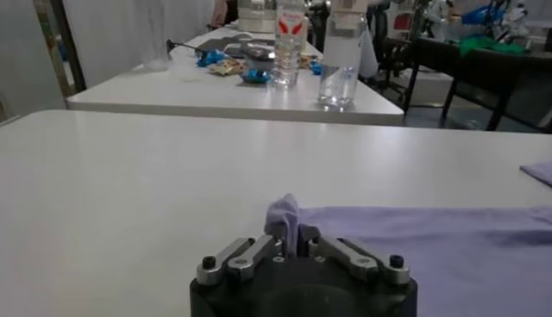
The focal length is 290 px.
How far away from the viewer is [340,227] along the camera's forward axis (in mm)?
255

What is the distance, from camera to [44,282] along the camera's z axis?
0.557 feet

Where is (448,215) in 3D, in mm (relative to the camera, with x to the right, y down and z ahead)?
(164, 50, 268)

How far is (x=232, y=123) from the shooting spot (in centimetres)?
41.1

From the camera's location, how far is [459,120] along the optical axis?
115.96 inches

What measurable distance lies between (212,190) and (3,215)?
0.16m

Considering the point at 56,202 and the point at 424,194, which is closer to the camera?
the point at 56,202

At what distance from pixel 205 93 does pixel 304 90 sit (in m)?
0.20

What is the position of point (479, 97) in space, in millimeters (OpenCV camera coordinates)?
(1807, -579, 2499)

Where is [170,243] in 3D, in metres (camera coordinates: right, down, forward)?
(-0.076, 0.058, 0.204)

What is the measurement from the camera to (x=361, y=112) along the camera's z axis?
0.50 metres

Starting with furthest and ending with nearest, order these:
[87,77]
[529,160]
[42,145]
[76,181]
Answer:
[87,77] > [529,160] > [42,145] > [76,181]

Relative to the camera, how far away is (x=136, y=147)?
328 mm

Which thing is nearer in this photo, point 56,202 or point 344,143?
point 56,202

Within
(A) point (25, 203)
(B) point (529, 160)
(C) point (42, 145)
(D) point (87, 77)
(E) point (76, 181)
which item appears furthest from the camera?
(D) point (87, 77)

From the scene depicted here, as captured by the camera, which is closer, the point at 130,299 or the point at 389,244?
the point at 130,299

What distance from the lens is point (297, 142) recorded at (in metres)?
0.37

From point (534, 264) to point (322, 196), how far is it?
185 mm

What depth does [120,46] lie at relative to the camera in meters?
2.04

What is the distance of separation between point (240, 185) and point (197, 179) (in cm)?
4.3

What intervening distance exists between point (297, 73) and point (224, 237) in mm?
509

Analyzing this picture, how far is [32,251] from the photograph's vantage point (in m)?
0.19

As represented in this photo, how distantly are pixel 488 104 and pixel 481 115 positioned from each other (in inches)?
32.02
